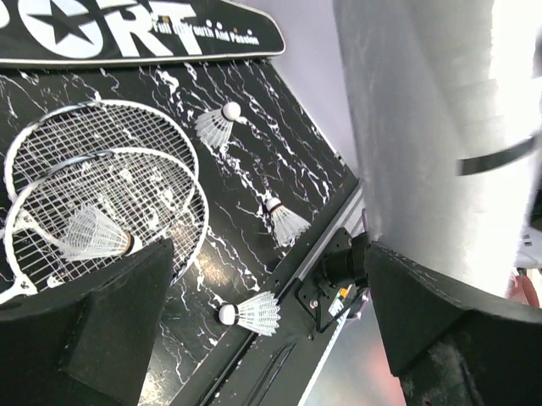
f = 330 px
Relative to my fingertips, how far to the side is the shuttlecock at [257, 315]?
left by 0.8 in
